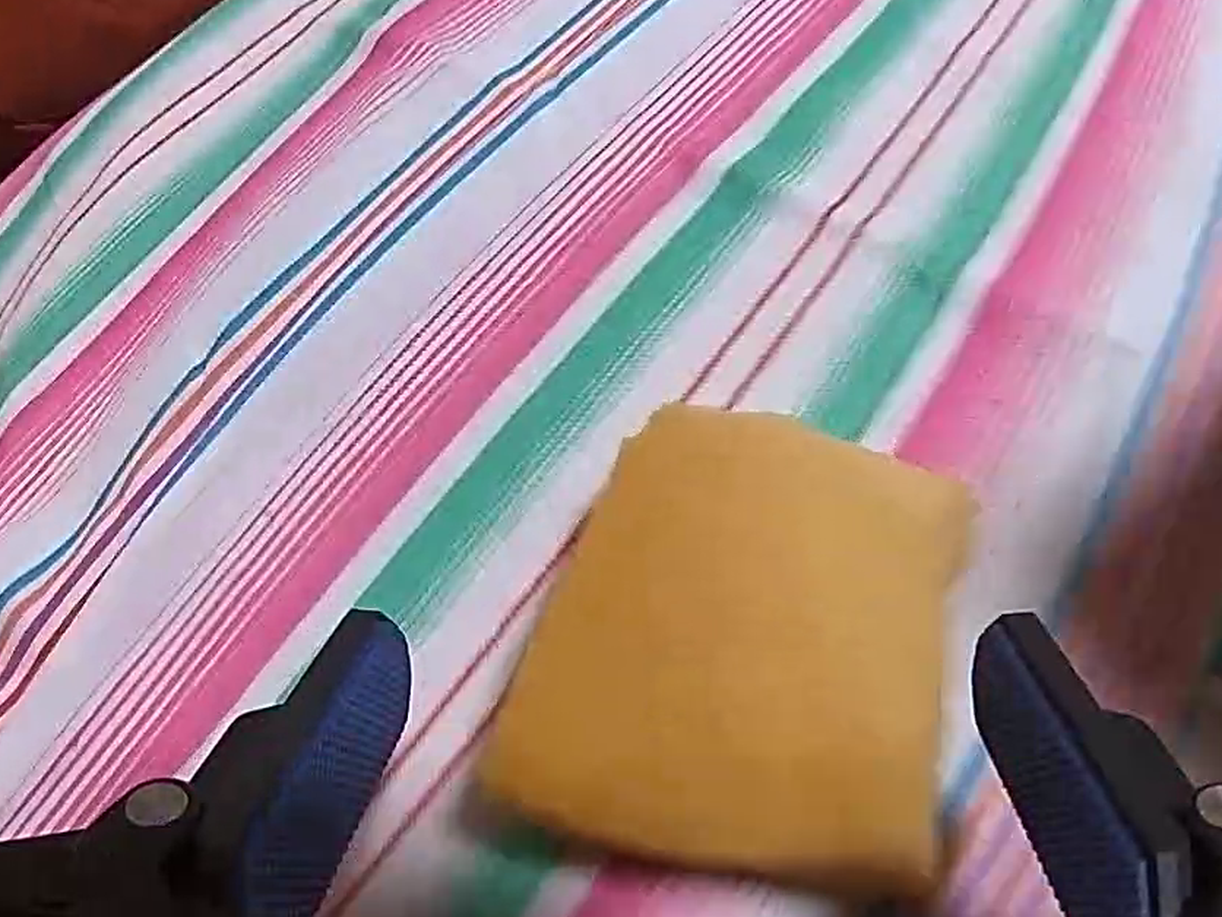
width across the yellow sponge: 0.05 m
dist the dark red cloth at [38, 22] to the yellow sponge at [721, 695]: 0.29 m
